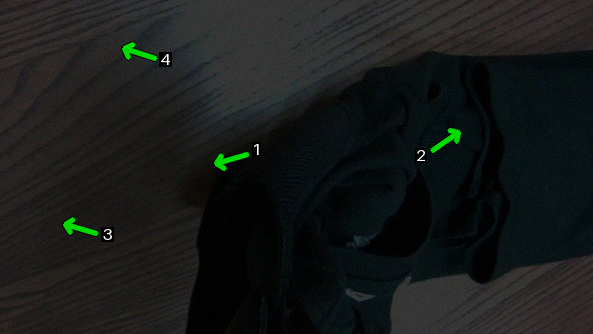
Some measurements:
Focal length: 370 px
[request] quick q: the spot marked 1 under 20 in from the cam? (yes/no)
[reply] yes
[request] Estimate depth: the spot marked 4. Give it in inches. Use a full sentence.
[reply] The camera sees the spot marked 4 at a depth of 8.7 in.
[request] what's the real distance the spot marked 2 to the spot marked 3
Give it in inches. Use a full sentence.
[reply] Taking depth into account, the spot marked 2 and the spot marked 3 are 11.1 in apart.
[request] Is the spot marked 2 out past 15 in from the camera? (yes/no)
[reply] no
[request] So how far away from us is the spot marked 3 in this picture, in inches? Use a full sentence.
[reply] The photo places the spot marked 3 at a depth of 9.0 in.
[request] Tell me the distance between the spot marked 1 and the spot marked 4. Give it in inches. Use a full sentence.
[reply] From the spot marked 1 to the spot marked 4 it is 3.6 in.
